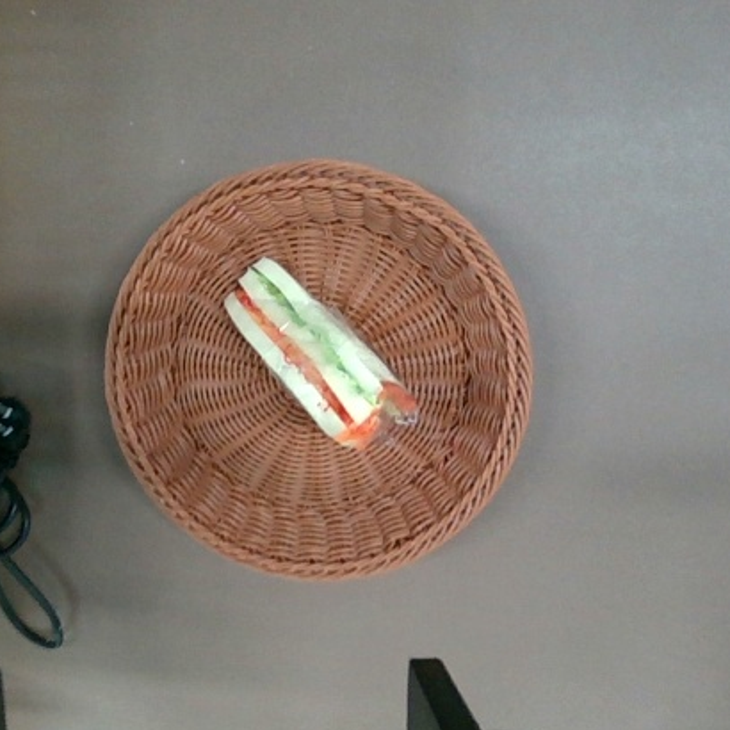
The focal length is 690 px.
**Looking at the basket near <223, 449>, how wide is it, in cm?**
29.0

